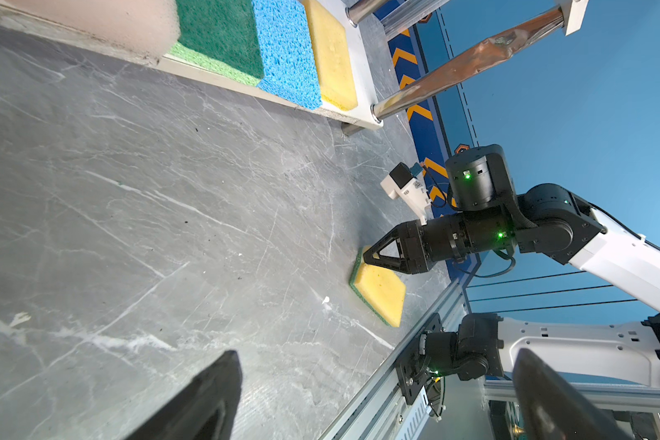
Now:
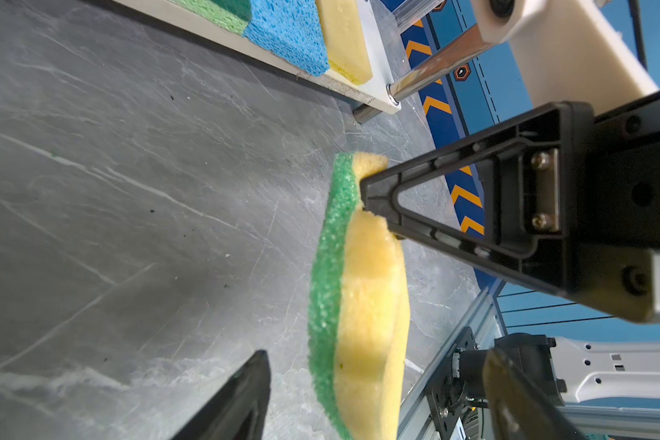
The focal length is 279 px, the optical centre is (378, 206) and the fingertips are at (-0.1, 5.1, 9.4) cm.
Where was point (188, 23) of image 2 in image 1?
[216, 81]
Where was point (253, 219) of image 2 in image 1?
[258, 225]
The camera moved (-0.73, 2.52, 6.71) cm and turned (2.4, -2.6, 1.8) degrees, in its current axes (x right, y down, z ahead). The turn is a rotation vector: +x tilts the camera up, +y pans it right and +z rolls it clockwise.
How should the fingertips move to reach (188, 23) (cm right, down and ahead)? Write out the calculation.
In image 1: (216, 81)
Lens distortion: small
Without the rotation = (216, 81) rotated by (-2.4, 2.6, -1.8) degrees = (232, 102)
Disparity in y = 102 - 23 = 79 px
Pixels from centre = 102 - 206 = -104 px
Depth = (focal length * move down - pixels from centre * move ahead) / disparity = (279 * 2.52 - (-104) * 6.71) / 79 = (703.08 - (-697.84)) / 79 = 1400.92 / 79 = 17.7 cm
Right of the camera: about -12.0 cm
Down from the camera: about -10.8 cm
Offset = (right, down, depth) - fingertips = (-12.0, -10.8, 17.7) - (-0.1, 5.1, 9.4) = (-11.9, -15.9, 8.3) cm
Between the fingers? no
